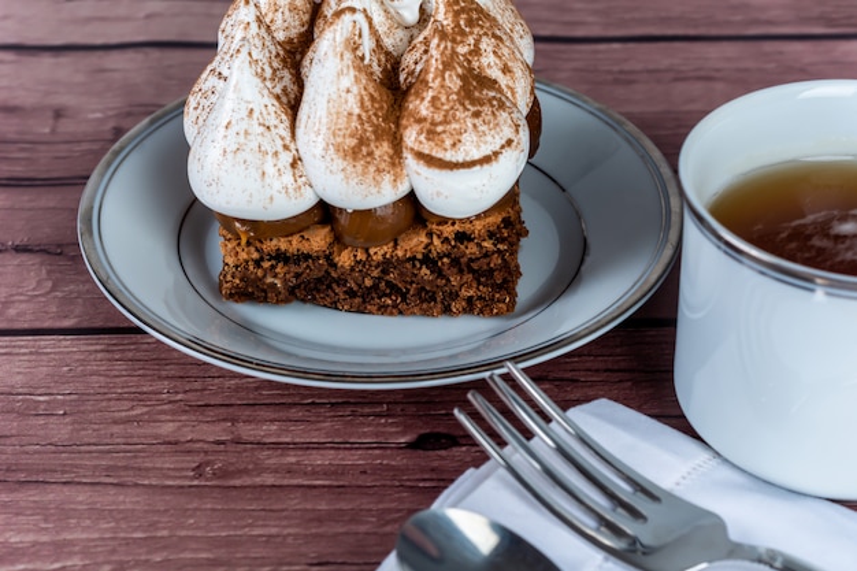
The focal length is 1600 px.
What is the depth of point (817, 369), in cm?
33.9
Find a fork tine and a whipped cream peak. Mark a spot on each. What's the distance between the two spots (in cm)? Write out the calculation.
Fork tine: at (556, 478), depth ≈ 35.0 cm
Whipped cream peak: at (349, 119), depth ≈ 40.7 cm
Difference in the image plane ≈ 9.7 cm
Depth difference = 40.7 − 35.0 = 5.7 cm
Distance = √(difference in the image plane² + depth difference²) = √(9.7² + 5.7²) = 11.3 cm
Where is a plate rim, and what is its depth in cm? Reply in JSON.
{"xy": [399, 379], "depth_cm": 37.9}
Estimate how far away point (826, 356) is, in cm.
33.6
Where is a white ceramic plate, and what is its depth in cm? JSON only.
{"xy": [316, 345], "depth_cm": 42.0}
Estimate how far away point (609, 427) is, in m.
0.372
